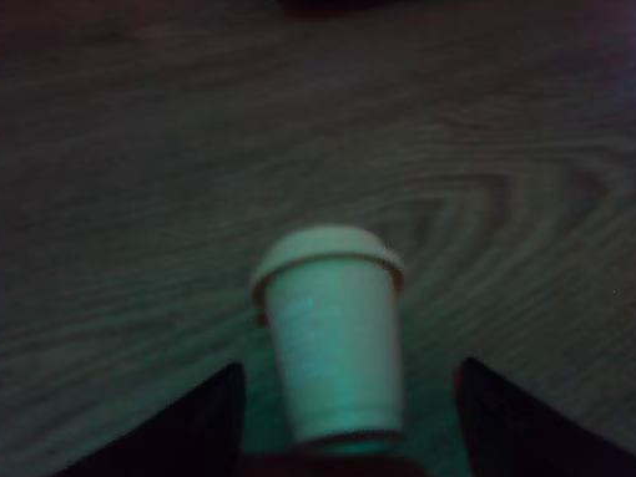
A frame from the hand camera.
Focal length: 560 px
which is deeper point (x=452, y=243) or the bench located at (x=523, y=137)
The farther one is the bench located at (x=523, y=137).
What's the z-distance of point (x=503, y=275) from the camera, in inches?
Maybe 6.2 in.
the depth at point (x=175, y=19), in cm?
That's 26.9 cm.
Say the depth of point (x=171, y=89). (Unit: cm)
23.0 cm.
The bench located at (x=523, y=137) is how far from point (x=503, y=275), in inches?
Roughly 2.6 in in a straight line.
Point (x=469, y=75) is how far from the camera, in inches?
That's 9.1 in.
